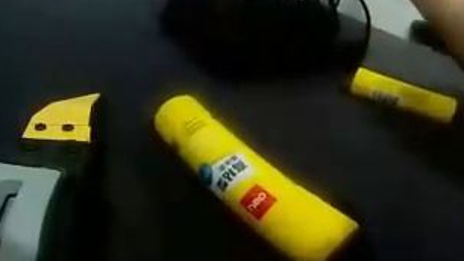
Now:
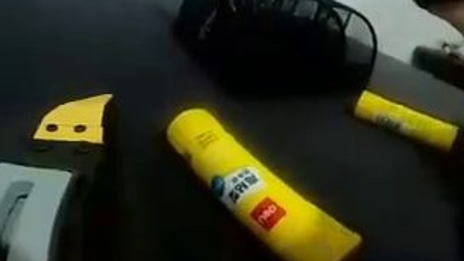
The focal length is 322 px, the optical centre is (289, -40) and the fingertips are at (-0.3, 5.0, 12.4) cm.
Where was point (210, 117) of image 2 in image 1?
[196, 103]
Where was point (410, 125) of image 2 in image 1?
[407, 99]
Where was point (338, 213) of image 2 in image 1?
[332, 197]
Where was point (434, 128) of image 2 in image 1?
[432, 100]
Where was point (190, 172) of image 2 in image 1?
[178, 161]
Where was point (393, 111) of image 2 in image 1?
[390, 86]
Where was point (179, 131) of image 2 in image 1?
[166, 119]
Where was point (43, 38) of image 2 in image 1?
[34, 37]
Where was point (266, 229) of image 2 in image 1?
[256, 217]
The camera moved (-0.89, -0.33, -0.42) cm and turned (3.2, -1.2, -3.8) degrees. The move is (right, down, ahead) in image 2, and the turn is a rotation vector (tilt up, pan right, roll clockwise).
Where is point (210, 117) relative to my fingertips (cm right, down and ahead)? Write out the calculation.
In image 1: (196, 103)
Lens distortion: too large to triangulate
Depth by eye ≈ 15.7 cm
Right of the camera ≈ -4.3 cm
Down from the camera ≈ 8.5 cm
Offset = (right, down, depth) - fingertips = (-4.3, 8.5, 15.7) - (-0.3, 5.0, 12.4) = (-4.0, 3.5, 3.3) cm
Between the fingers? no
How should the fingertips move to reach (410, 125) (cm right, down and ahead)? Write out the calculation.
In image 1: (407, 99)
Lens distortion: too large to triangulate
Depth by eye ≈ 27.5 cm
Right of the camera ≈ 12.1 cm
Down from the camera ≈ 16.4 cm
Offset = (right, down, depth) - fingertips = (12.1, 16.4, 27.5) - (-0.3, 5.0, 12.4) = (12.4, 11.4, 15.1) cm
Between the fingers? no
